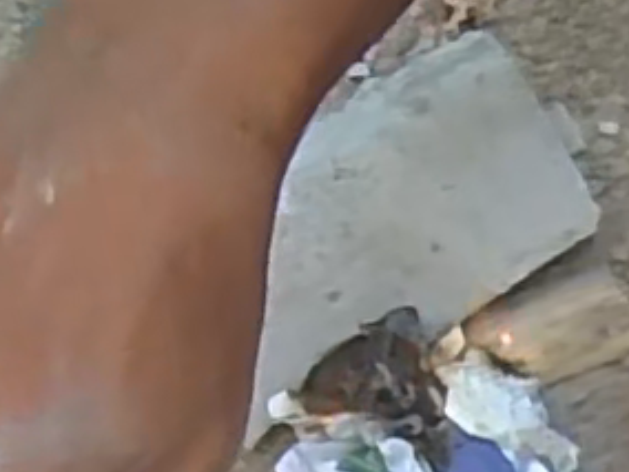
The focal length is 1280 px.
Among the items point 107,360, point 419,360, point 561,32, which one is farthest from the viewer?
point 561,32

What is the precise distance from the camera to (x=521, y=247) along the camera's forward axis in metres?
0.580

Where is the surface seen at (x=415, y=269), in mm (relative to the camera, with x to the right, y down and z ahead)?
(46, 15, 577)

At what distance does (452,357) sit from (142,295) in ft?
1.077

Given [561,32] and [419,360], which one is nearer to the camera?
[419,360]

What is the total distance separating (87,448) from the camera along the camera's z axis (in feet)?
0.775

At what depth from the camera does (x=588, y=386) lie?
0.588 meters

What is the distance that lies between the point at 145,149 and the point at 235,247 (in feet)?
0.085

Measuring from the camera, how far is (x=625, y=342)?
0.586 metres

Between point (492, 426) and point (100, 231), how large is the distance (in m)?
0.324

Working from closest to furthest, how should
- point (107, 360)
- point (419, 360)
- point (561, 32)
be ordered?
point (107, 360), point (419, 360), point (561, 32)

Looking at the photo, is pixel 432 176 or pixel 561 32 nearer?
pixel 432 176

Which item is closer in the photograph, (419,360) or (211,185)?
(211,185)

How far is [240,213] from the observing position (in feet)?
0.841

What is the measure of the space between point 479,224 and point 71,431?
36.3 centimetres

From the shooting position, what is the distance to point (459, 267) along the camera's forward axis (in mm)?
579

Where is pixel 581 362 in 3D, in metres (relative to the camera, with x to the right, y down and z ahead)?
(0.124, 0.059, 0.588)

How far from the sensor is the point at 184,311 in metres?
0.248

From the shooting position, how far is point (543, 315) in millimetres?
591

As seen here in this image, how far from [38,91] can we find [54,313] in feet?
0.162

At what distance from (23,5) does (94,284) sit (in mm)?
473

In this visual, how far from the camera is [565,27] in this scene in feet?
2.126

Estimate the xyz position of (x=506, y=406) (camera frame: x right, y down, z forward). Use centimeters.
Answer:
(8.2, 7.3, 54.3)
